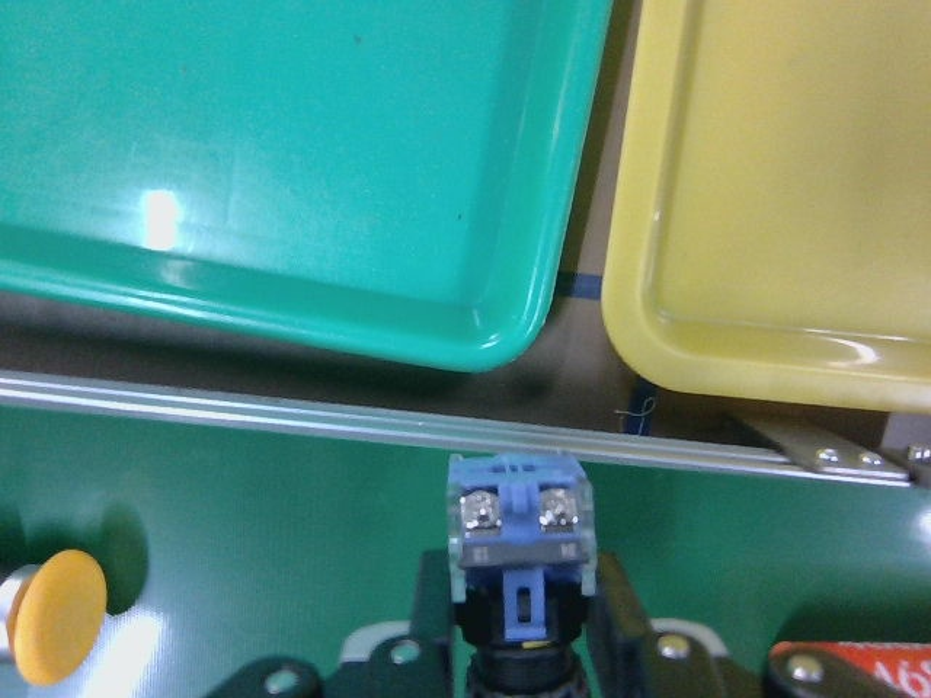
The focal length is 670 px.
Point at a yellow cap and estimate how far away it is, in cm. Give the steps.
Location: (56, 618)
Opposite edges: (16, 599), (96, 634)
Apparent size = sqrt((96 - 16)^2 + (634 - 599)^2) = 87 px
Real size: about 2.6 cm
Depth = focal length * real size / apparent size = 670 * 2.6 / 87 = 20.0 cm
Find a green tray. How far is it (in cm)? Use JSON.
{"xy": [338, 175], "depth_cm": 25.7}
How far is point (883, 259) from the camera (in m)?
0.27
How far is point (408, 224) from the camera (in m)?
0.26
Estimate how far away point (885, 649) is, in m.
0.22
